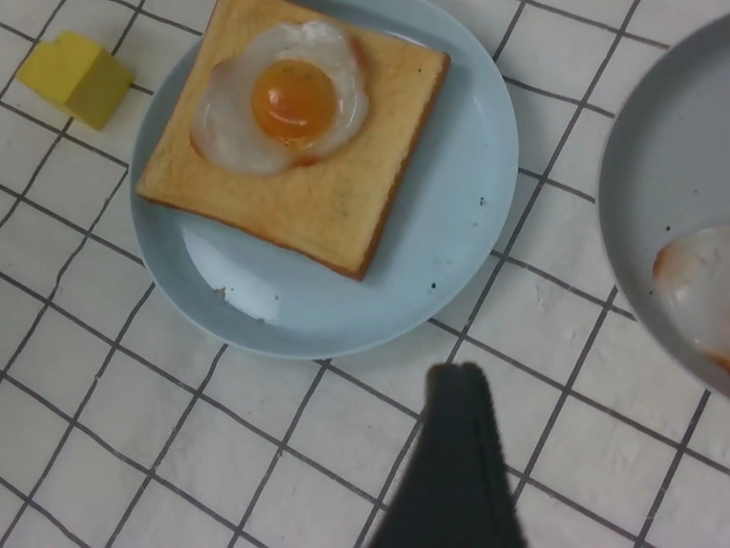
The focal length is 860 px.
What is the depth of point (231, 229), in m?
0.430
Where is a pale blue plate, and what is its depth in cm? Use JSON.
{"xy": [462, 176], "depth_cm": 40.6}
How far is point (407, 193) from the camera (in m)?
0.411
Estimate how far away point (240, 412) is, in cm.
39.8
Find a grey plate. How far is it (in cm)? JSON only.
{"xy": [700, 100], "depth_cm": 38.6}
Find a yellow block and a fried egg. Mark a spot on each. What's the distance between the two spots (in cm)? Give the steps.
Yellow block: at (75, 79), depth ≈ 44.2 cm
Fried egg: at (281, 100), depth ≈ 40.4 cm
Difference across the image ≈ 10.8 cm
Depth difference = 44.2 - 40.4 = 3.8 cm
Straight-line distance = √(difference across the image² + depth difference²) = √(10.8² + 3.8²) = 11.4 cm
